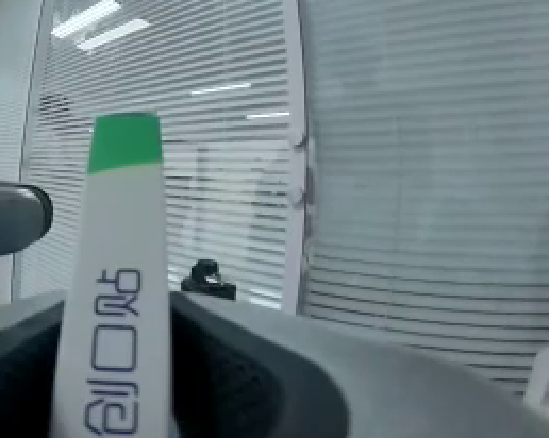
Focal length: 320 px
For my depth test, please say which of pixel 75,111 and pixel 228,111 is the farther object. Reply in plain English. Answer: Pixel 75,111 is the farther one.
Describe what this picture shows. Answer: A narrow white box with a green end and dark blue Chinese characters is held up close to the camera, with windows and horizontal blinds behind it.
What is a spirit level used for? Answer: A spirit level is used to check whether a surface is perfectly horizontal or vertical.
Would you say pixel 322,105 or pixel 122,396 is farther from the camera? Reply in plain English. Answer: Pixel 322,105 lies farther out.
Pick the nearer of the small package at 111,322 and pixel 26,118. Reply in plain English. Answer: The closer one is the small package at 111,322.
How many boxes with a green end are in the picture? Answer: There is one box with a green end.
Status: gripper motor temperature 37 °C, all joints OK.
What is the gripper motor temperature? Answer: 37 °C
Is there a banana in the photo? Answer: No, there is no banana in the photo.
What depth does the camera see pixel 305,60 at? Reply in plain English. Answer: That's 25.2 in.
